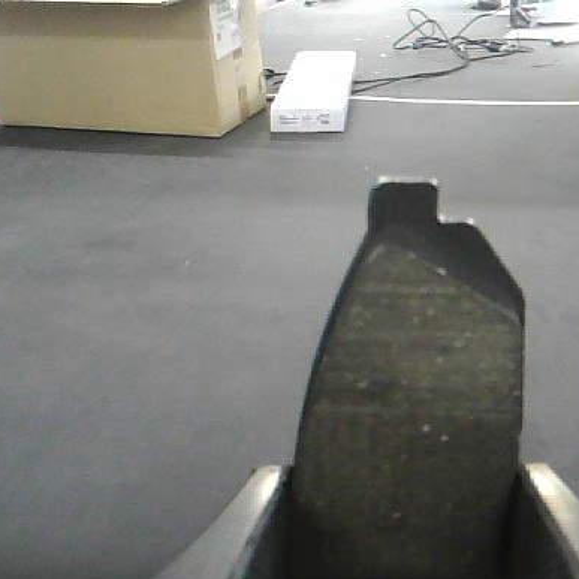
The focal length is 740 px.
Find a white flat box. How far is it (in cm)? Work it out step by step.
Location: (313, 90)
Edges: (277, 92), (350, 92)
Span in the image = 350 − 277 = 73 px
True span ≈ 14.1 cm
Distance = focal length × true span / span in the image = 740 × 14.1 / 73 = 142.9 cm
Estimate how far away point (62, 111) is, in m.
1.366
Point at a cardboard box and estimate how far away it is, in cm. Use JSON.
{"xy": [109, 68], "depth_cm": 130.3}
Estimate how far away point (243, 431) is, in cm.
59.7
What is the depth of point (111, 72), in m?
1.308
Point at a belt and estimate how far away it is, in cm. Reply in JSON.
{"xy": [118, 299], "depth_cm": 79.8}
